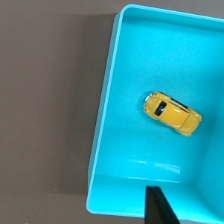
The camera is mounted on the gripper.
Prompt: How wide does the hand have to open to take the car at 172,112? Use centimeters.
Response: 4.3

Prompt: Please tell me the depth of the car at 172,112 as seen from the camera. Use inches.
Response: 19.1

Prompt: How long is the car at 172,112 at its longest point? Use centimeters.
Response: 10.2

